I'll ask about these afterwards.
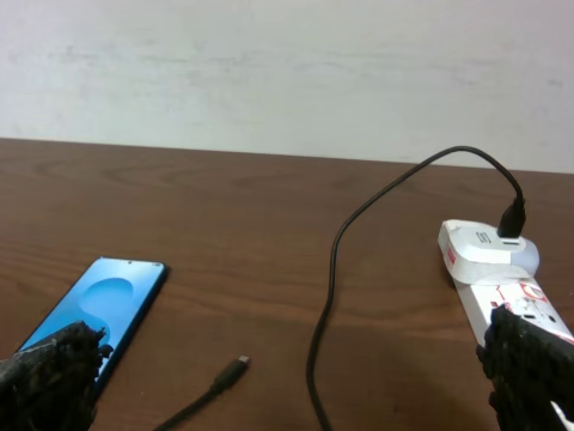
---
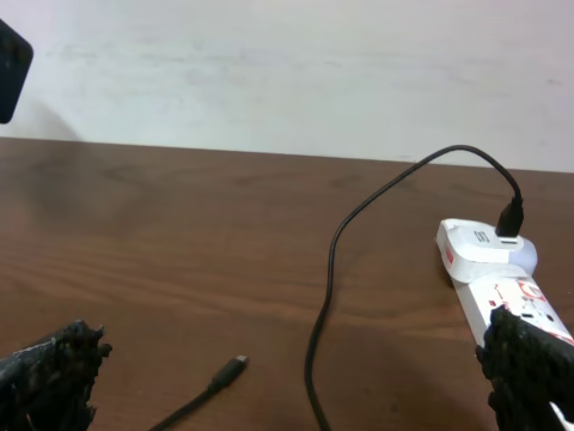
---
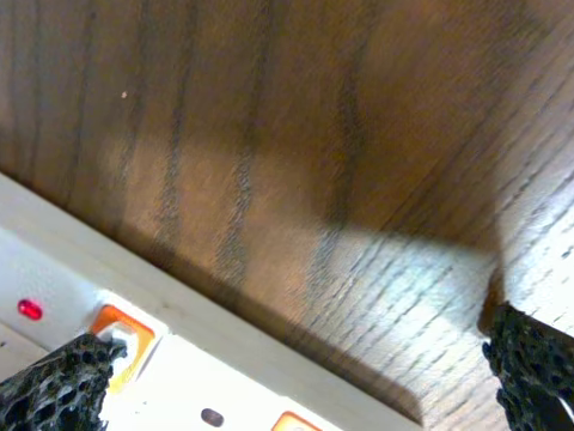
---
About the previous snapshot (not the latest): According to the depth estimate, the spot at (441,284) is 369mm from the camera.
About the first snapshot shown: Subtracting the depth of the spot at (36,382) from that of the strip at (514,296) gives 248mm.
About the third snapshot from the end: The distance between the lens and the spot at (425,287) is 364mm.
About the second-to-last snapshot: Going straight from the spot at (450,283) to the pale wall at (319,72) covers 344mm.
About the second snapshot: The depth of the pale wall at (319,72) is 555mm.
